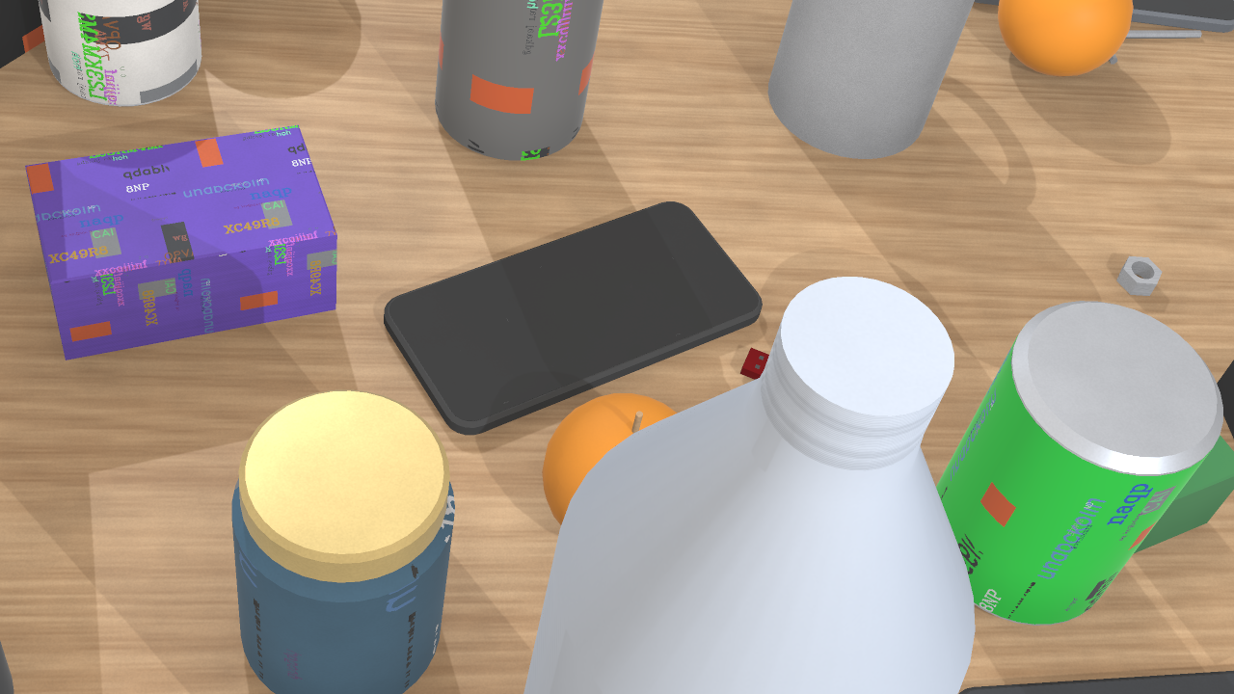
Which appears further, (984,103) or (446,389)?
(984,103)

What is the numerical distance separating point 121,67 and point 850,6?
1.027 feet

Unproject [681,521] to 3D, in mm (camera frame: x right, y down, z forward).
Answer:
(12, 32, 298)

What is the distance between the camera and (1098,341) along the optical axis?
0.556 metres

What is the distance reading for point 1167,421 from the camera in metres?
0.538

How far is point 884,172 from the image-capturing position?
2.476 feet

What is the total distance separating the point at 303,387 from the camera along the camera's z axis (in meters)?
0.630

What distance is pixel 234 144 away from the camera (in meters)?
0.641

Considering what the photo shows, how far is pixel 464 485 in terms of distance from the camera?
0.613m

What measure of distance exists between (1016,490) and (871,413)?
12.33 inches

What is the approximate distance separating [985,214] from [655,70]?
171mm

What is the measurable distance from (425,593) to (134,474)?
151mm

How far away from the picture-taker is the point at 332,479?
487mm

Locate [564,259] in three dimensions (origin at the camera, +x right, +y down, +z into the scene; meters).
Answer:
(-0.022, -0.037, 0.681)

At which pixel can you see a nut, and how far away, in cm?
(1141, 270), 73.4 cm

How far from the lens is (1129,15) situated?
30.92 inches

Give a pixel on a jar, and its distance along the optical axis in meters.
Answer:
(342, 545), 0.473 meters

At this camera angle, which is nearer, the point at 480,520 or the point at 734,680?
the point at 734,680

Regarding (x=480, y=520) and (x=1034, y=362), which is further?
(x=480, y=520)
